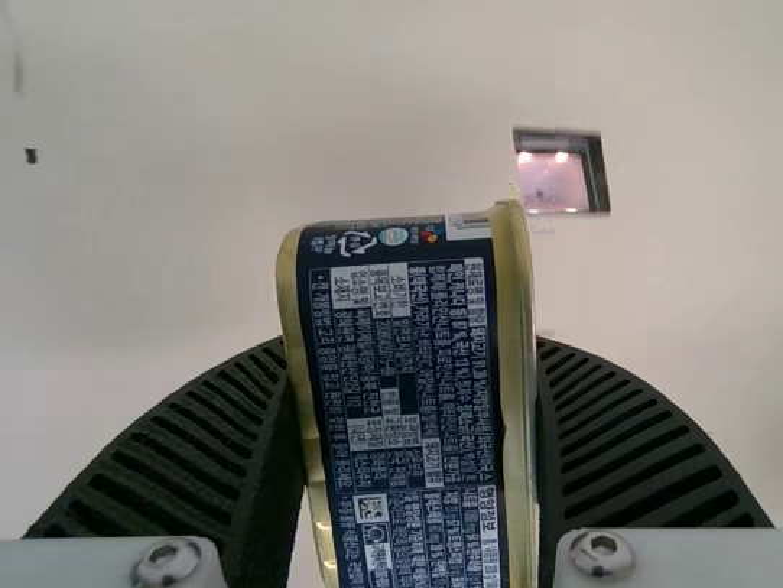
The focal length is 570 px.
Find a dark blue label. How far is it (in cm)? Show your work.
Position in the image: (421, 392)
Opposite edges: (316, 418), (499, 406)
Apparent span = √((499 - 316)² + (418 - 406)²) = 183 px
Actual span ≈ 3.7 cm
Distance = focal length × actual span / apparent span = 570 × 3.7 / 183 = 11.5 cm
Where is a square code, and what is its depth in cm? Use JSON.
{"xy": [370, 509], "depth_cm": 11.8}
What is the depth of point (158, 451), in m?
0.092
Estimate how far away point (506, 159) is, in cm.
32.2
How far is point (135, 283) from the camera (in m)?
0.242
